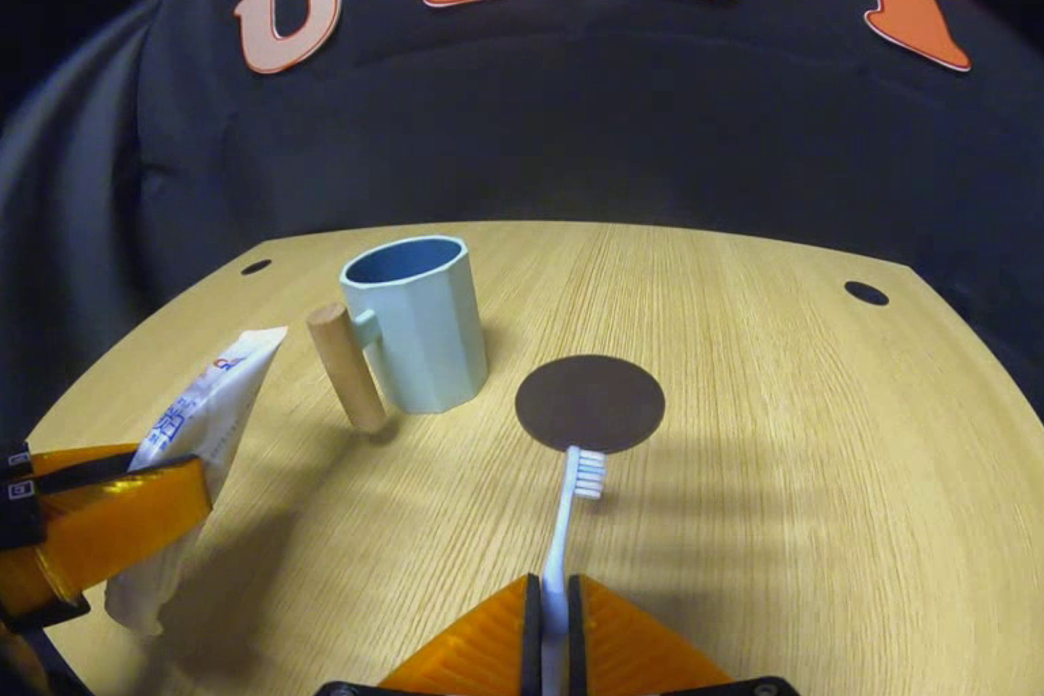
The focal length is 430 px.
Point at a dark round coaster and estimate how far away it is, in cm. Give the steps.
Position in the image: (588, 402)
Edges: (516, 399), (663, 407)
Apparent size = √((663 - 516)² + (407 - 399)²) = 147 px
True size ≈ 9.2 cm
Distance from the camera = focal length × true size / apparent size = 430 × 9.2 / 147 = 26.9 cm
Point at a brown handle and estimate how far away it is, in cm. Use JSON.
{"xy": [329, 320], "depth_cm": 18.4}
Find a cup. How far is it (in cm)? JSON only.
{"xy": [407, 320], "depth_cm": 22.3}
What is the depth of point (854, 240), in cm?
42.4
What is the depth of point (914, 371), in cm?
26.5
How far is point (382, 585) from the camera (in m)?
0.177
